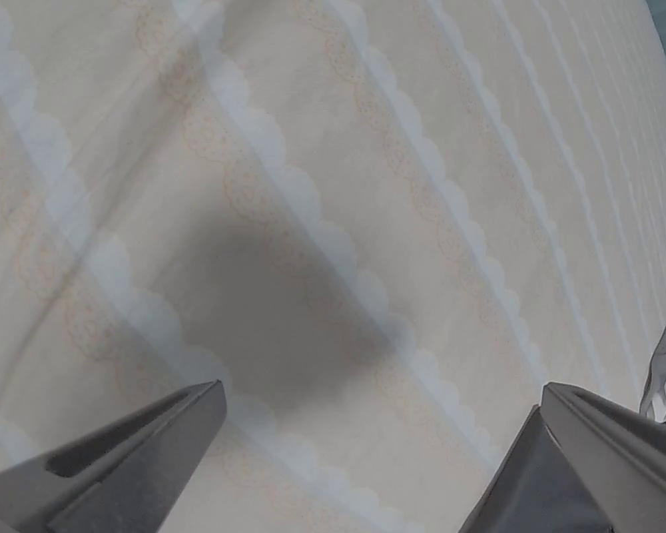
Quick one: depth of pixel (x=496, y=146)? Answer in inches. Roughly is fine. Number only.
8
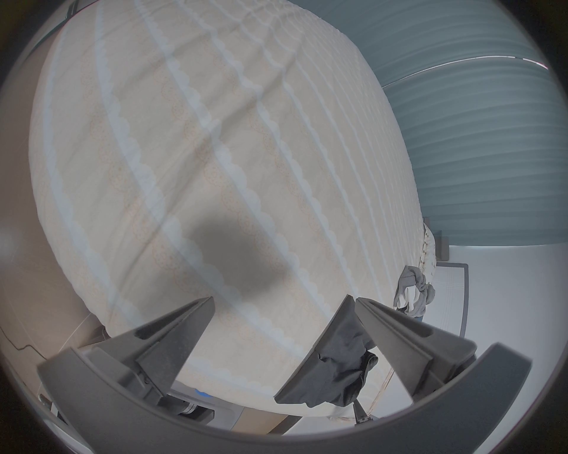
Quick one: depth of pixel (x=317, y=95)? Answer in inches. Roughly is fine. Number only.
9
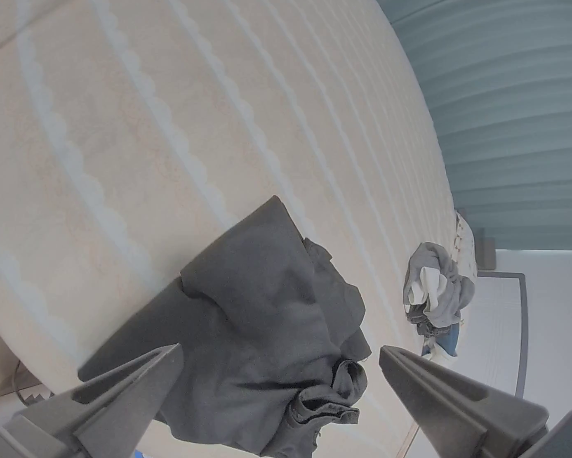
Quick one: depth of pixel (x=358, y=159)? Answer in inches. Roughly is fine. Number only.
13
